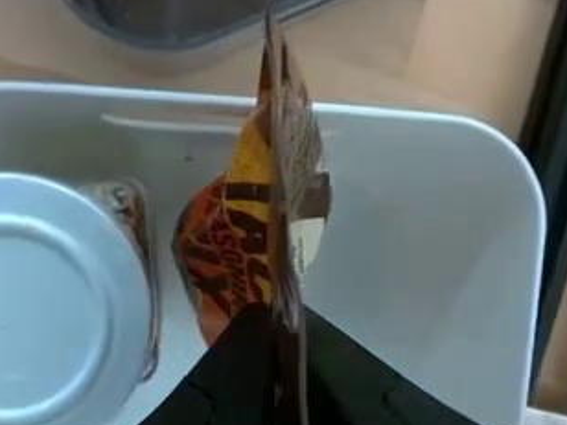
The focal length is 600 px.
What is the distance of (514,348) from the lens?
0.14 metres

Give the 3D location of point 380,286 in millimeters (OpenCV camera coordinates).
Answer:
(30, 24, 195)

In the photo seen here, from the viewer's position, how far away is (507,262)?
14.2cm

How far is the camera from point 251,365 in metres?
0.08

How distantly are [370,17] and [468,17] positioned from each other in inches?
1.40

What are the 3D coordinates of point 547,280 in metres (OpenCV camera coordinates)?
(0.089, 0.023, 0.212)

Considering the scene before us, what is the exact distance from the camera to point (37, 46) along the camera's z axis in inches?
7.41

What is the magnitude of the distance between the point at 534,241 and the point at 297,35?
11.0 cm

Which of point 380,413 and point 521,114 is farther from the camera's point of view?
point 521,114

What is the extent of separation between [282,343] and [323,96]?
0.443 feet

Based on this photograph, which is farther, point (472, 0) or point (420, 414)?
point (472, 0)

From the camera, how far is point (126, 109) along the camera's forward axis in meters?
0.12

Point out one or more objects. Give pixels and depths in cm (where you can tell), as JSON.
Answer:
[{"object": "jar", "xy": [2, 311], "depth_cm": 8.5}, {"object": "white bin", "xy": [474, 183]}]

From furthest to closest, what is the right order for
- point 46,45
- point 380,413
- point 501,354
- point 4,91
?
point 46,45 → point 501,354 → point 4,91 → point 380,413

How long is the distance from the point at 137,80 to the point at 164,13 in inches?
0.91

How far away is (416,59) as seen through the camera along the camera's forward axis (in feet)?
0.71

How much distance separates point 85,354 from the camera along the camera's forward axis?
87 mm

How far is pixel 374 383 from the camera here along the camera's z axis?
76 millimetres
